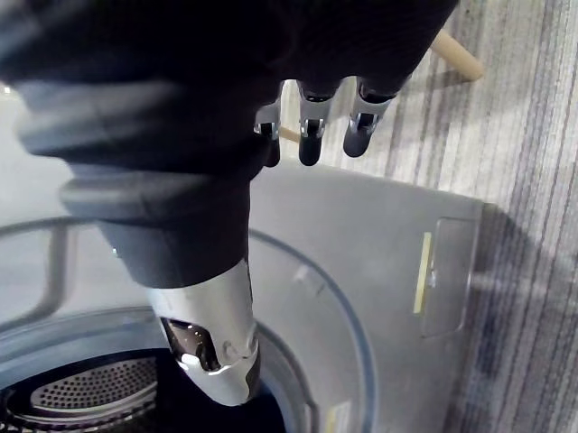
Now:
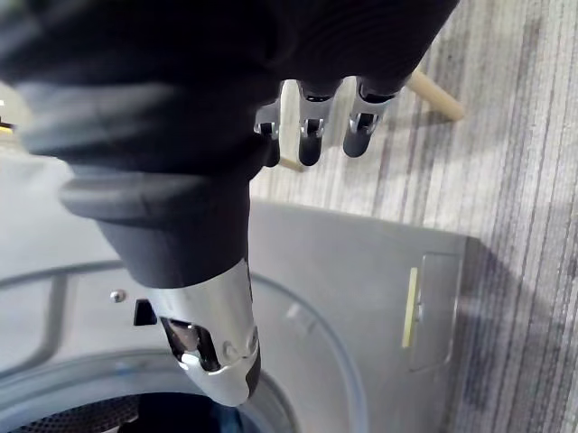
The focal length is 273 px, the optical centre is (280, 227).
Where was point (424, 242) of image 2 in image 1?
[438, 206]
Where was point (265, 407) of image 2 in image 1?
[275, 367]
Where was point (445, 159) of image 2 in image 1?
[462, 122]
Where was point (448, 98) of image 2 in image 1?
[466, 56]
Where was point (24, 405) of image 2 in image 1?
[30, 358]
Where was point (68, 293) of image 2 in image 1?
[68, 245]
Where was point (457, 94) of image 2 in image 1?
[475, 51]
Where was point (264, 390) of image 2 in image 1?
[273, 349]
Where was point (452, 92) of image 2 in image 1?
[470, 49]
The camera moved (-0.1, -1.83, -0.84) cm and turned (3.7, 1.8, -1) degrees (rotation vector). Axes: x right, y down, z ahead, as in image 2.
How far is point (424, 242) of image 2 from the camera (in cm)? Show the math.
In image 1: (438, 206)
Lens distortion: small
Without the rotation = (438, 206) rotated by (-3.7, -1.8, 1) degrees = (427, 227)
Shift in y = 227 - 242 = -15 px
Pixels from centre = 227 - 227 = 0 px
Depth = (focal length × move down - pixels from centre × move ahead) / shift = (273 × (-1.83) - 0 × (-0.84)) / (-15) = (-499.59 - 0) / (-15) = -499.59 / (-15) = 33.3 cm
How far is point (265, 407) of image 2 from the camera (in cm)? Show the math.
In image 1: (275, 367)
Lens distortion: small
Without the rotation = (275, 367) rotated by (-3.7, -1.8, 1) degrees = (263, 390)
Shift in y = 390 - 407 = -17 px
Pixels from centre = 390 - 227 = 163 px
Depth = (focal length × move down - pixels from centre × move ahead) / shift = (273 × (-1.83) - 163 × (-0.84)) / (-17) = (-499.59 - (-136.92)) / (-17) = -362.67 / (-17) = 21.3 cm
